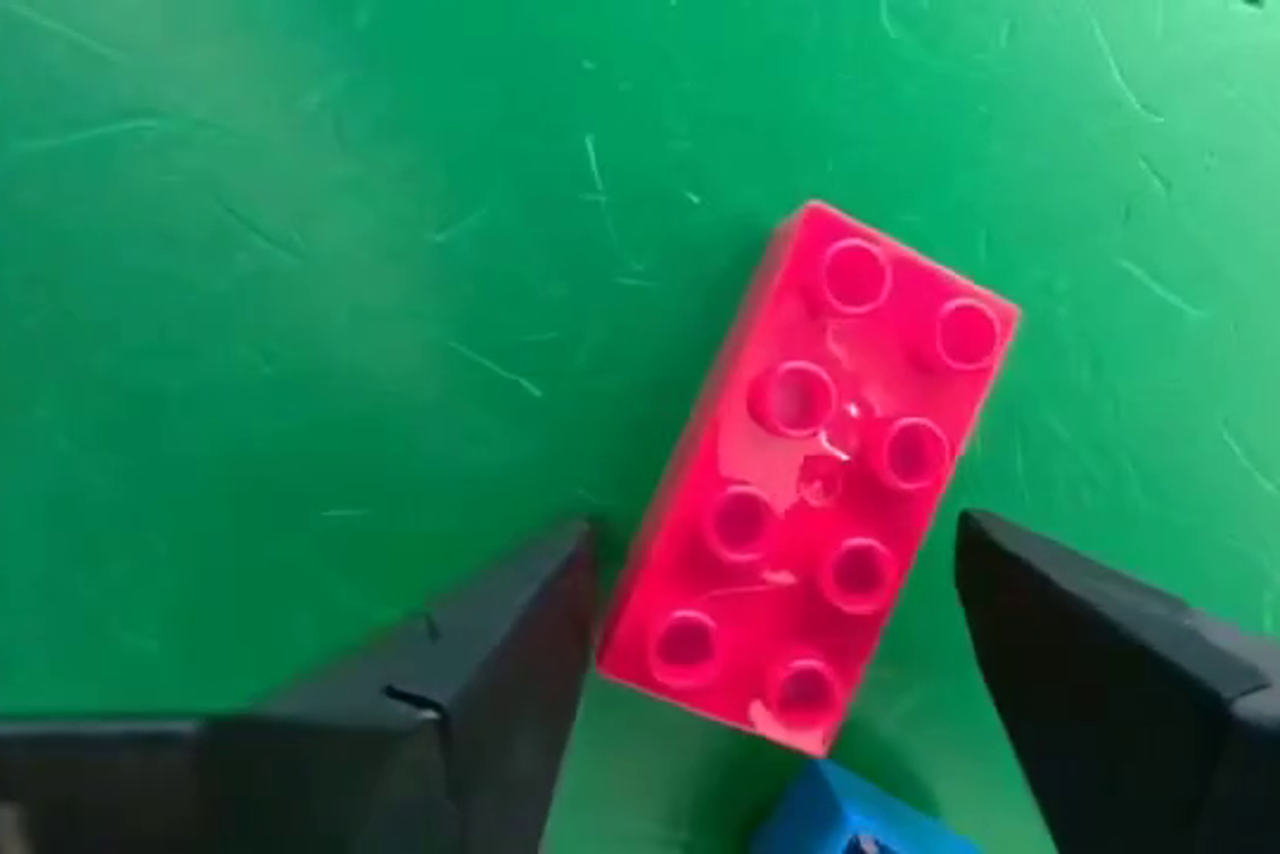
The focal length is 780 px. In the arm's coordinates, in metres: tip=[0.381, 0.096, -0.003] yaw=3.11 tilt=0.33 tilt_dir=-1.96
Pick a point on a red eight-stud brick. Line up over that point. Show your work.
Red eight-stud brick: at (814, 475)
Spot straight below the gripper: (798, 555)
Offset right in the image ~ -0.002 m
Offset up in the image ~ 0.014 m
Image right, in the arm's axes = (cos(yaw), sin(yaw)) = (cos(3.11), sin(3.11)) = (-1.000, 0.032)
Image up, in the arm's axes = (-sin(yaw), cos(yaw)) = (-0.032, -1.000)
Move = offset right * image right + offset up * image up = -0.002 * (-1.000, 0.032) + 0.014 * (-0.032, -1.000) = (0.002, -0.014) m
Target = tip + move = (0.381, 0.096) + (0.002, -0.014) = (0.383, 0.082) m
Length of the move = sqrt(0.002**2 + (-0.014)**2) = 0.014 m
Already lined up (within 0.02 m)? 0.014 < 0.02, so yes
